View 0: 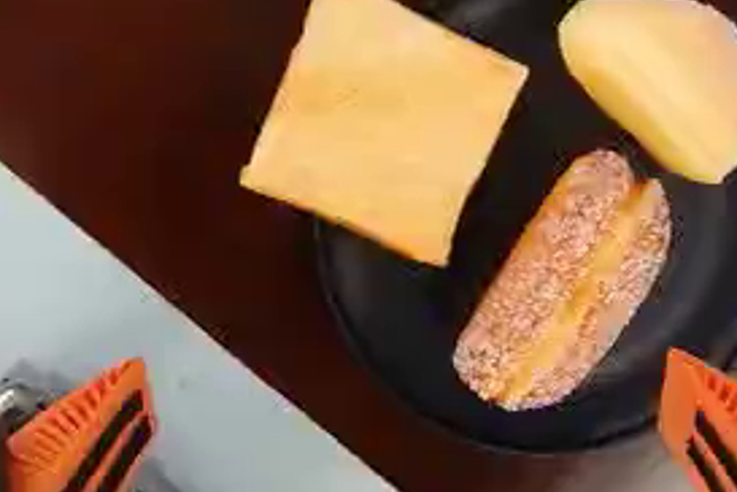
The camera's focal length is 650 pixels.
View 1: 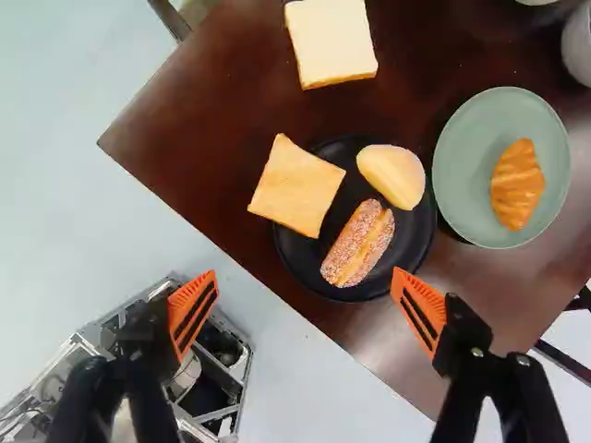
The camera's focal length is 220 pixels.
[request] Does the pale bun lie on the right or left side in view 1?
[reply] Right.
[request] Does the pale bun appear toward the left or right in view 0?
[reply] Right.
